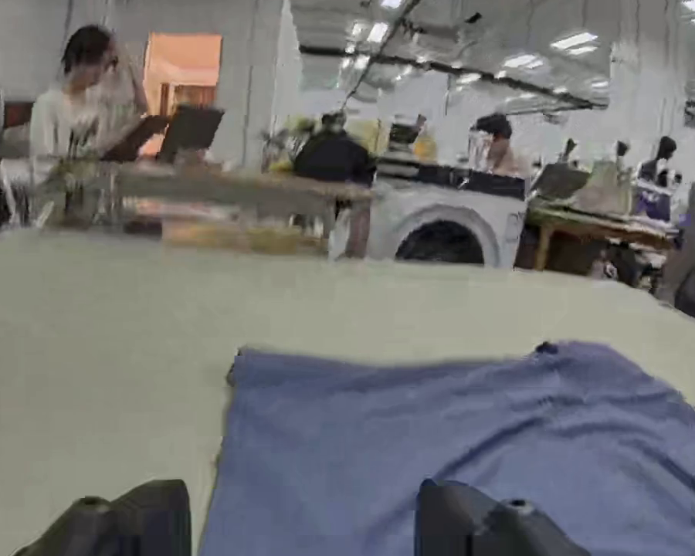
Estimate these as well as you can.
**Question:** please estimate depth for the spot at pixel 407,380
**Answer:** 531mm

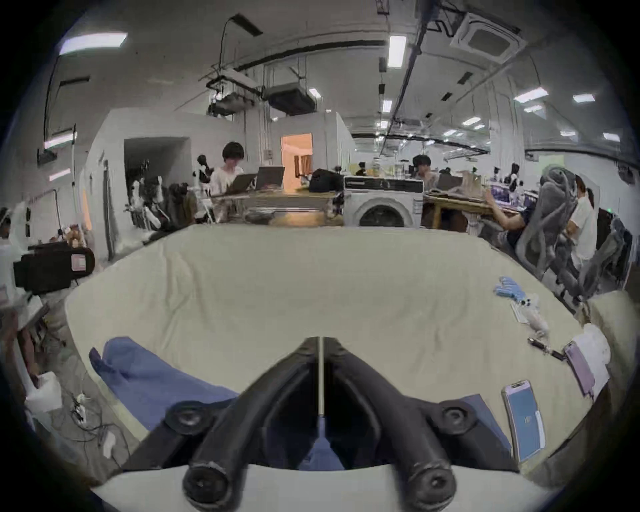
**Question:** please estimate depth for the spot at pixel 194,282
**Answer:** 499mm

